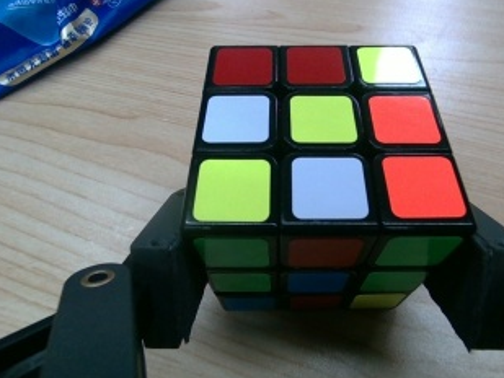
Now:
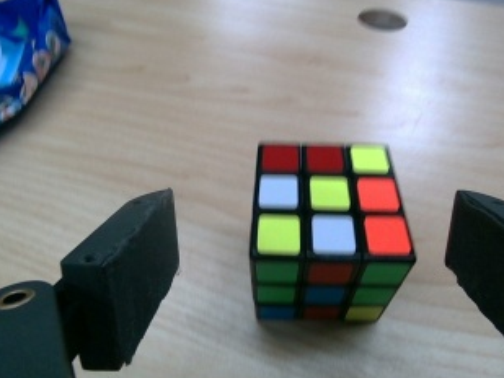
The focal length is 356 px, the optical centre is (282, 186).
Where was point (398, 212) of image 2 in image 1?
[440, 147]
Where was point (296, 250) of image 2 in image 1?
[262, 214]
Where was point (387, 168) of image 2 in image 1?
[418, 78]
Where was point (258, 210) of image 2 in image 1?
[201, 150]
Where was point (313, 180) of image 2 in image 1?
[296, 99]
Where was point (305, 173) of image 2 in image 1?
[283, 89]
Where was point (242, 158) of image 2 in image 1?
hidden
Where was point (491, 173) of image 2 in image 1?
out of view
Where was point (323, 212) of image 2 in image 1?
[312, 150]
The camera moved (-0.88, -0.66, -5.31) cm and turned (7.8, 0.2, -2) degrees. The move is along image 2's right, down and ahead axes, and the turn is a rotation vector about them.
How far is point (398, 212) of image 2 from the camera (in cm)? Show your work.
Match in image 1: (440, 147)
Lens distortion: small
Without the rotation = (440, 147) rotated by (-7.8, -0.2, 2) degrees = (438, 201)
Parallax in x = 438 - 398 = 40 px
Pixels from centre = 438 - 282 = 156 px
Depth = (focal length × move right - pixels from centre × move ahead) / parallax = (356 × (-0.88) - 156 × (-5.31)) / 40 = (-313.28 - (-828.36)) / 40 = 515.08 / 40 = 12.9 cm
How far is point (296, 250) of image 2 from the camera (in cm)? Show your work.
Match in image 1: (262, 214)
Lens distortion: small
Without the rotation = (262, 214) rotated by (-7.8, -0.2, 2) degrees = (258, 263)
Parallax in x = 258 - 296 = -38 px
Pixels from centre = 258 - 282 = -24 px
Depth = (focal length × move right - pixels from centre × move ahead) / parallax = (356 × (-0.88) - (-24) × (-5.31)) / (-38) = (-313.28 - 127.44) / (-38) = -440.72 / (-38) = 11.6 cm
